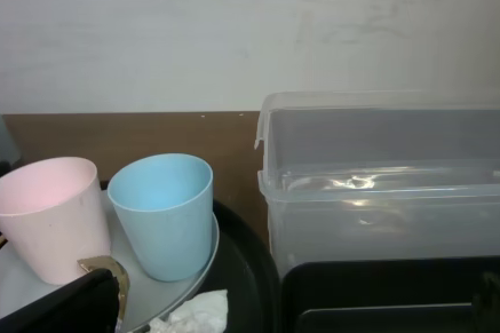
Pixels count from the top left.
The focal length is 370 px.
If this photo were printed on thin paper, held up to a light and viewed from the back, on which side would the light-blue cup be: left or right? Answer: Right
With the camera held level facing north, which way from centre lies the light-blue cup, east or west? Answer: West
